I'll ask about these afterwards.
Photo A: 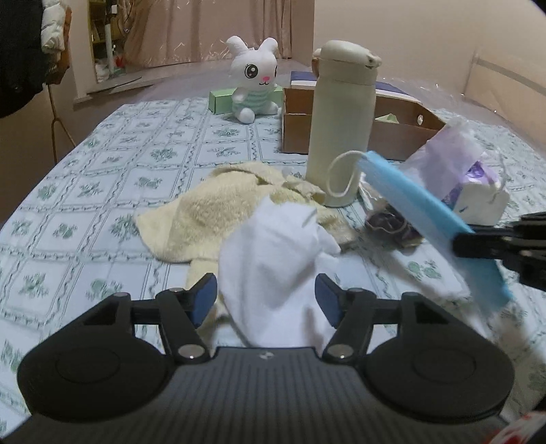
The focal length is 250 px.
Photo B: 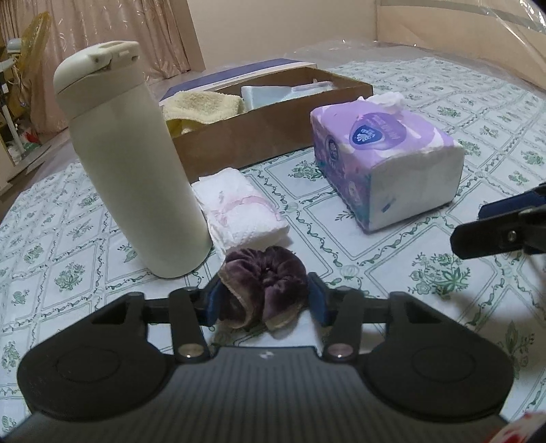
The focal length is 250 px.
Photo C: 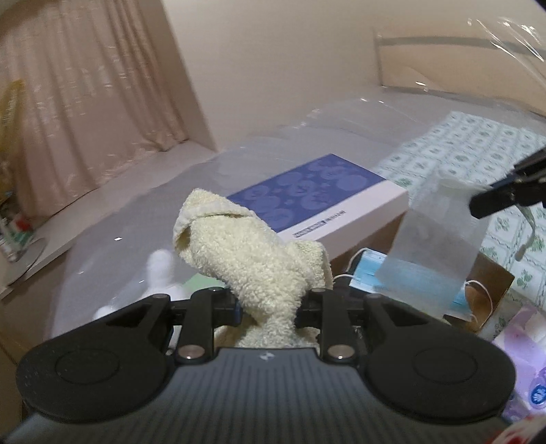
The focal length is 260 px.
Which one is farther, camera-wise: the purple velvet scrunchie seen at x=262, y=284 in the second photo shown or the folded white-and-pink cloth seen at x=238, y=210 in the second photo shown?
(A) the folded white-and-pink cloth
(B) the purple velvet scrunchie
(A) the folded white-and-pink cloth
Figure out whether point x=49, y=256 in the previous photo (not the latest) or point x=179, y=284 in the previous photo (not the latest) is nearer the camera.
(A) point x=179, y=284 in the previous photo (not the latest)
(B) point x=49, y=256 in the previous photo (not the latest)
(A) point x=179, y=284 in the previous photo (not the latest)
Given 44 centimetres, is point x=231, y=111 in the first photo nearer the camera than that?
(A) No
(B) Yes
(A) No
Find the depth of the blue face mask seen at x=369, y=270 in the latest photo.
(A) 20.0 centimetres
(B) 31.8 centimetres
(B) 31.8 centimetres
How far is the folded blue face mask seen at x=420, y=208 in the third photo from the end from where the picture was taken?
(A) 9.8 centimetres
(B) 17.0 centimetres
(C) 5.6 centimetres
(B) 17.0 centimetres
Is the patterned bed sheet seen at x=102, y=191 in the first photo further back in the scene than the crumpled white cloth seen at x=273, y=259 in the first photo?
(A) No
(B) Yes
(B) Yes
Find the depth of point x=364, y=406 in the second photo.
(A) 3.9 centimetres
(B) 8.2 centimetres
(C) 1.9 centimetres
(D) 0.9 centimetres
(A) 3.9 centimetres
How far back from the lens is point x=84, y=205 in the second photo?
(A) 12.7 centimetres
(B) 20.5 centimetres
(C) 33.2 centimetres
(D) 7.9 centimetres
(C) 33.2 centimetres
